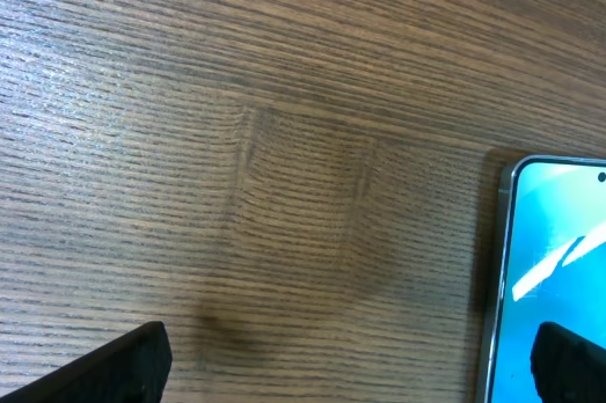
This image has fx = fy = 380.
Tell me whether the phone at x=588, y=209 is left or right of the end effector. Right.
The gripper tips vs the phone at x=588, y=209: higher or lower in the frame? Lower.
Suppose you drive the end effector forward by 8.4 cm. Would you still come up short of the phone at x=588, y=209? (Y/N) N.
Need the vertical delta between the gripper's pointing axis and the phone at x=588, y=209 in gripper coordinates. Up: 1.5 cm.
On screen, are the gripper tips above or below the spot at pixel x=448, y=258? Below.
